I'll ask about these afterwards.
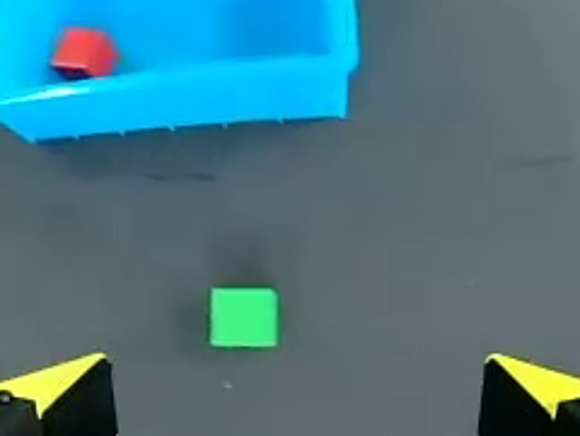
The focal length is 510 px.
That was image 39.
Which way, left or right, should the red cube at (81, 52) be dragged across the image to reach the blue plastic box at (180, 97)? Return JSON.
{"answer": "right"}
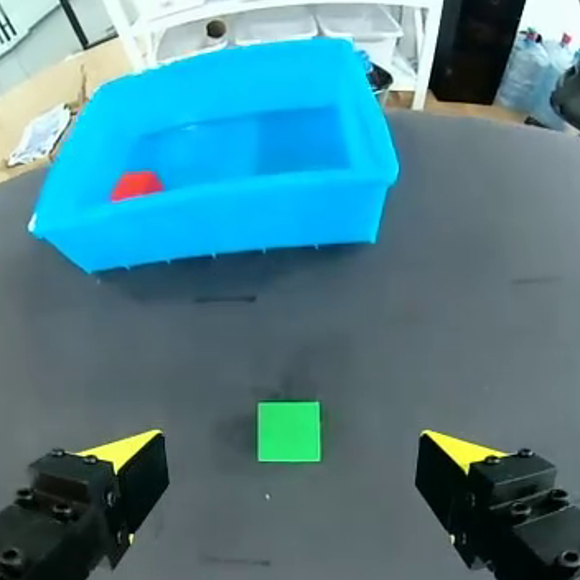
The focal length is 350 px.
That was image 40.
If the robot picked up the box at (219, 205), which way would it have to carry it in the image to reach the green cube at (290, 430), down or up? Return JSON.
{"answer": "down"}
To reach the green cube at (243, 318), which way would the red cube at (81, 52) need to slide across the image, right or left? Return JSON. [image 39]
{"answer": "right"}
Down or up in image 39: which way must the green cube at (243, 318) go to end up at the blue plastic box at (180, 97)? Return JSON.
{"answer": "up"}
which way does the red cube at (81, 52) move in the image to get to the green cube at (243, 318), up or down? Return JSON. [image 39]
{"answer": "down"}
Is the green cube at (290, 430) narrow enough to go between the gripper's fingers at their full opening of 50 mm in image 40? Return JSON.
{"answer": true}
